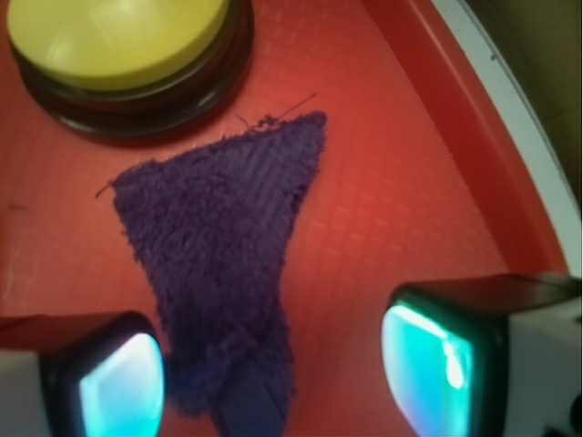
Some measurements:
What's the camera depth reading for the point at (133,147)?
11 cm
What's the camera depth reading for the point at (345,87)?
12 cm
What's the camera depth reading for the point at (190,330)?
9 cm
